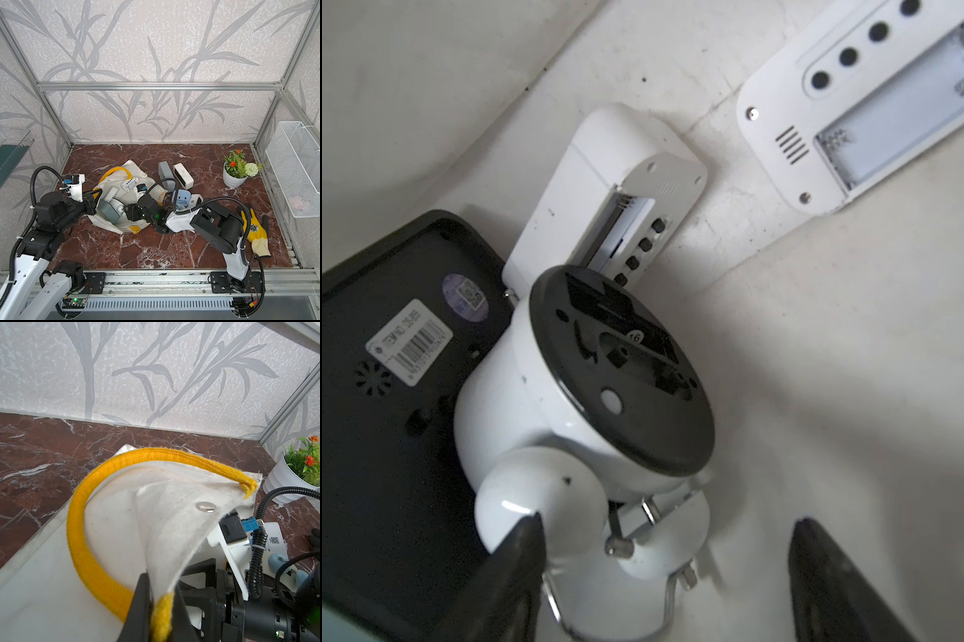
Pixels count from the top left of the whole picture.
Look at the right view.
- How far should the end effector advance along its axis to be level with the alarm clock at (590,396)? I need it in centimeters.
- Approx. 3.5cm.
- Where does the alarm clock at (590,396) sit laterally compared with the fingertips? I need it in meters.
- 0.022m left.
